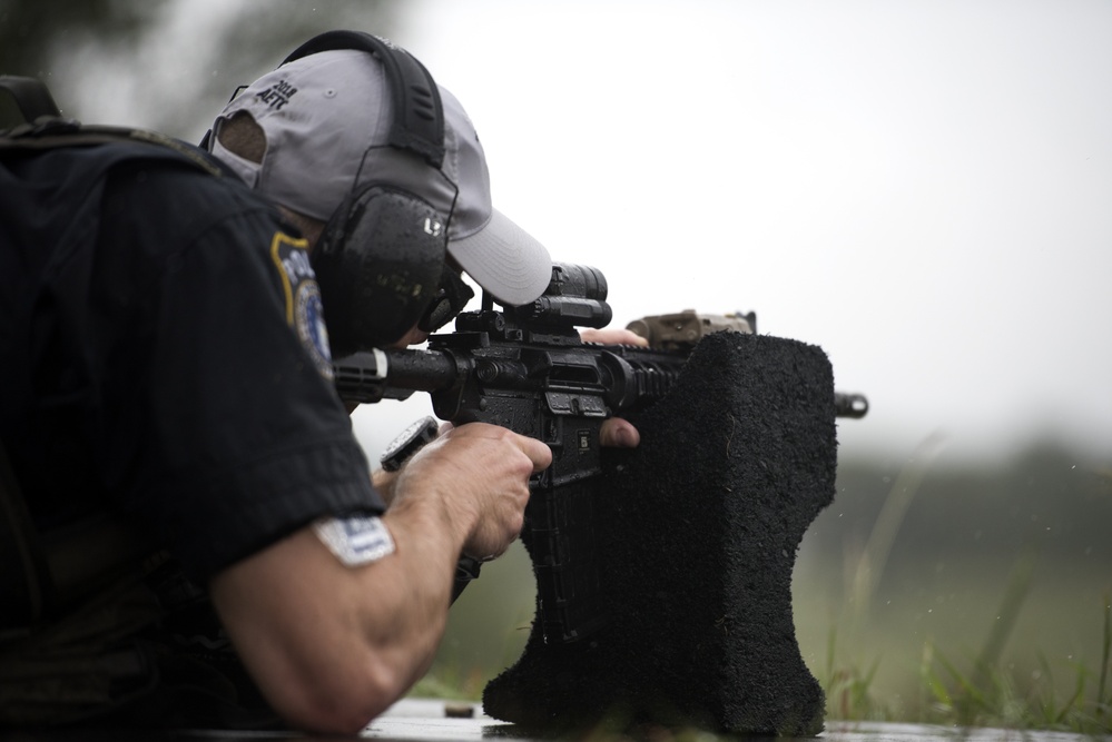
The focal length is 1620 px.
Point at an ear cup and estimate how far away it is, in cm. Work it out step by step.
Location: (377, 267)
Endpoints: (348, 354), (404, 191)
Size in pixels = sqrt((404 - 348)^2 + (354 - 191)^2) = 172 px
Physical size: about 10.8 cm
Depth = focal length * physical size / size in pixels = 1620 * 10.8 / 172 = 101.7 cm
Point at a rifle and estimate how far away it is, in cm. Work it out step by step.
Location: (551, 411)
Endpoints: (511, 308), (604, 620)
Size in pixels = sqrt((604 - 511)^2 + (620 - 308)^2) = 326 px
Physical size: about 27.4 cm
Depth = focal length * physical size / size in pixels = 1620 * 27.4 / 326 = 136.2 cm
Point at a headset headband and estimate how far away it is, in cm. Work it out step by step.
Location: (402, 88)
Endpoints: (336, 31), (443, 160)
Size in pixels = sqrt((443 - 336)^2 + (160 - 31)^2) = 168 px
Physical size: about 10.8 cm
Depth = focal length * physical size / size in pixels = 1620 * 10.8 / 168 = 104.1 cm
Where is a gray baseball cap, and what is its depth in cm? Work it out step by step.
Location: (354, 129)
Endpoints: (244, 89), (551, 266)
Size in pixels = sqrt((551 - 244)^2 + (266 - 89)^2) = 354 px
Physical size: about 22.8 cm
Depth = focal length * physical size / size in pixels = 1620 * 22.8 / 354 = 104.3 cm
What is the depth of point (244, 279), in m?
0.873
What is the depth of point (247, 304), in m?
0.869
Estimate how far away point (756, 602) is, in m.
1.378
